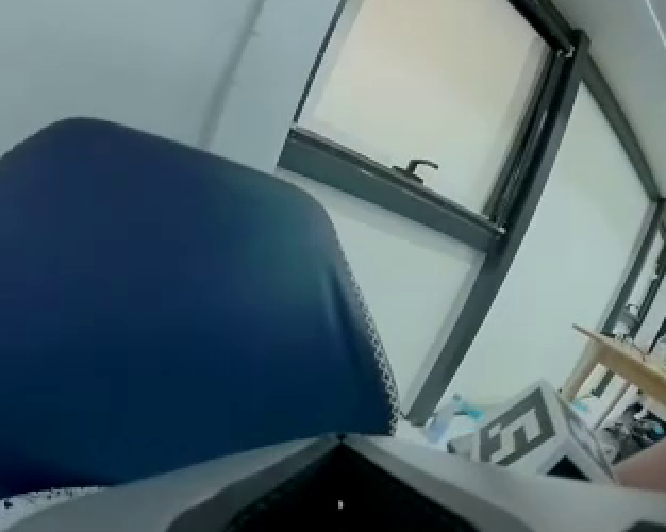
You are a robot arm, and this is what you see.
Operator: What's the depth to the spot at (392, 35)? Tell me briefly.
Robot: The depth is 76.3 cm.
Operator: Say the depth of the spot at (337, 203). Tell me briefly.
Robot: Estimated at 84.6 cm.
Operator: If I'm looking through this camera, how far away is the spot at (469, 311)? Tell me briefly.
Robot: The depth is 114.0 cm.
Operator: Need the closer of the spot at (420, 190) and the spot at (535, 411) to the camera. Tell me briefly.
Robot: The spot at (535, 411) is closer.
Operator: Tell me how far it is between the spot at (469, 311) and the spot at (396, 277). Tell me briefly.
Robot: roughly 35.4 cm
Operator: Distance of the spot at (396, 277) from the lens? Tell me briefly.
Robot: The camera is 101.6 cm from the spot at (396, 277).
